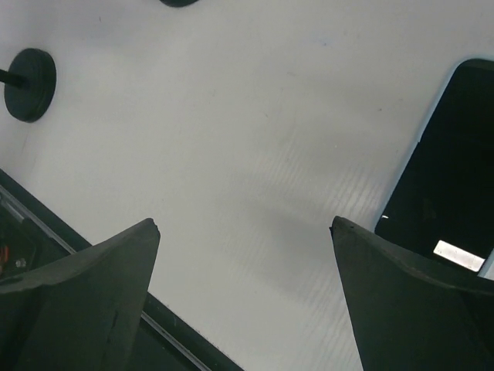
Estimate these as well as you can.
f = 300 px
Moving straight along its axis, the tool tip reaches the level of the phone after 0.04 m.
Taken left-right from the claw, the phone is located 0.13 m to the right.
